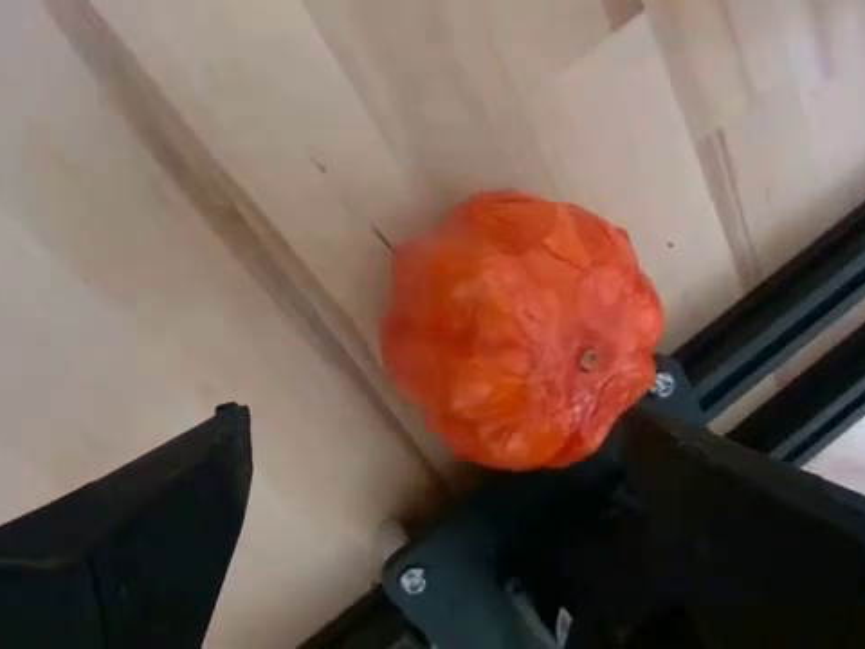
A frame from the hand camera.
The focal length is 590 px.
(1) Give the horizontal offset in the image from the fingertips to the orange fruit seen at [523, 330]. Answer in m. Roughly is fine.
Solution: 0.02 meters to the right
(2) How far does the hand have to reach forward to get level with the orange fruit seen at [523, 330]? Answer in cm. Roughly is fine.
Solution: 4 centimeters
